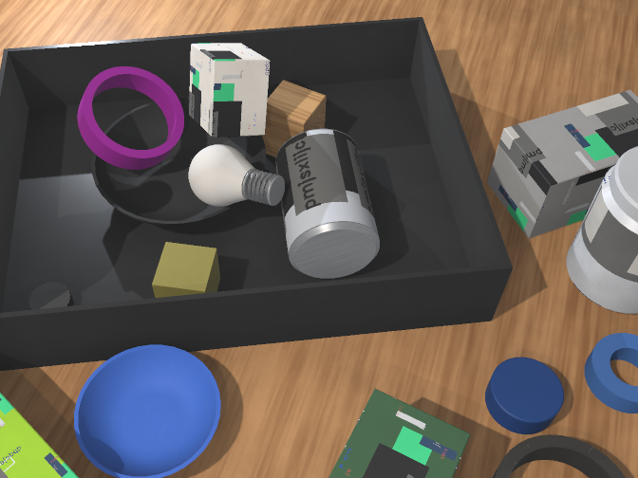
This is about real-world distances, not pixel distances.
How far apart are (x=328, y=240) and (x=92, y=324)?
0.188 metres

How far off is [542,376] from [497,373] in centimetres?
3.2

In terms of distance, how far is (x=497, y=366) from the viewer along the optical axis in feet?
1.880

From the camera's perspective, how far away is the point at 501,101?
782 mm

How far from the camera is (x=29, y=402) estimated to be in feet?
1.860

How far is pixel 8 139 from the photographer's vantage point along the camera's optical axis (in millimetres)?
673

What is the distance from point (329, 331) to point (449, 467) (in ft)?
0.527

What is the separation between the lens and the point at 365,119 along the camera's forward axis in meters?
0.758

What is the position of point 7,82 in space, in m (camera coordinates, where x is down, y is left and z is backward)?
(-0.144, 0.287, -0.686)

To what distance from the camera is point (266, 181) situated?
602mm

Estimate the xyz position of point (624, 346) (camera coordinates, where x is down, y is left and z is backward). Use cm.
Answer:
(8.2, -23.2, -59.1)

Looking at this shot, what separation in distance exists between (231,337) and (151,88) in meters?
0.257

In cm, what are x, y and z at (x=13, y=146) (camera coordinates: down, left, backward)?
(-8.5, 28.1, -68.9)

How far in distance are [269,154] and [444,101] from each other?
17.0 centimetres

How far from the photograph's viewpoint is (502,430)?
0.567 metres

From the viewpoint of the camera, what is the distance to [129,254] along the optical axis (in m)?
0.649

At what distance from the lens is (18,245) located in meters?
0.652
